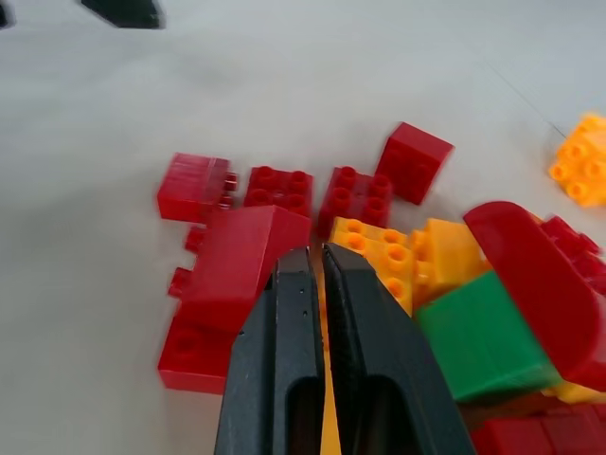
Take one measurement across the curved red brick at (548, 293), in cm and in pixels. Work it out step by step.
True size: about 1.8 cm
Opposite edges: (521, 311), (580, 274)
Size in pixels = sqrt((580 - 521)^2 + (311 - 274)^2) = 70 px
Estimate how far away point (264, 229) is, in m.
0.126
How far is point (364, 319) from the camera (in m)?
0.066
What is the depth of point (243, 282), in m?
0.115
